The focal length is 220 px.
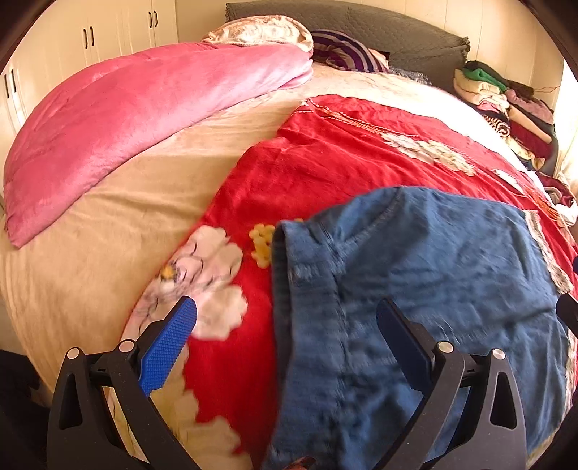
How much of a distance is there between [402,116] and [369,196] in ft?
1.336

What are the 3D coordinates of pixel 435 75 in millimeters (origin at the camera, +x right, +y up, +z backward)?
(1224, 1344, -1134)

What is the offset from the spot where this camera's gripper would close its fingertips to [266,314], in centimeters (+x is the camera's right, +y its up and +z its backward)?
(-1.5, -1.9, -2.1)

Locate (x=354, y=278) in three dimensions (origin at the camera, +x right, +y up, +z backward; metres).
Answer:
(0.050, -0.030, -0.157)

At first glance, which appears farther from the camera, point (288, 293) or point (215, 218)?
point (215, 218)

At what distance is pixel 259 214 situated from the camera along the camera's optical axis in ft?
0.700

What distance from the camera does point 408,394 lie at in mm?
102

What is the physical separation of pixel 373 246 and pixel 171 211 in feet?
0.714

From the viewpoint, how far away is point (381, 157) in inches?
10.78

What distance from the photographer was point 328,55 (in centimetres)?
101.0

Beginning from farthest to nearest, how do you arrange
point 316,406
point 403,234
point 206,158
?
point 206,158 > point 403,234 > point 316,406

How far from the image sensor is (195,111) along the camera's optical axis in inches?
15.06

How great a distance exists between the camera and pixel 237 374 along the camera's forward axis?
0.399 feet

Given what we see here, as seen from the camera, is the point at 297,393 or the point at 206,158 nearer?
the point at 297,393

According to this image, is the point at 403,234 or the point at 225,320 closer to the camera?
the point at 225,320

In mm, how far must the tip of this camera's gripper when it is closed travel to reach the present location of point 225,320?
51

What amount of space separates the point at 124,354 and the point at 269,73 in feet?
2.129

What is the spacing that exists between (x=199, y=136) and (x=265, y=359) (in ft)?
1.287

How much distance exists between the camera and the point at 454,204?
0.216 meters

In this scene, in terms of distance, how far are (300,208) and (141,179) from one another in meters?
0.247

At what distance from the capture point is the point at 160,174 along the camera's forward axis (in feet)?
0.907

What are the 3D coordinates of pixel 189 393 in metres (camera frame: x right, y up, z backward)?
(-0.066, -0.104, -0.112)

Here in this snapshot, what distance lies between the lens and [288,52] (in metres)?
0.532

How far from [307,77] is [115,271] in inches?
31.67

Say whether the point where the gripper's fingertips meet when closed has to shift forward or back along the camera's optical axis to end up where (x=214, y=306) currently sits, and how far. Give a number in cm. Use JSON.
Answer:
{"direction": "forward", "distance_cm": 2.0}

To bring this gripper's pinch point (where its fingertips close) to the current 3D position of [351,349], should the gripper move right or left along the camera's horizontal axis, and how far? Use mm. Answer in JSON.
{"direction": "right", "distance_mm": 41}

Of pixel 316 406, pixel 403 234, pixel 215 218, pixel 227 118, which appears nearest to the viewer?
pixel 316 406
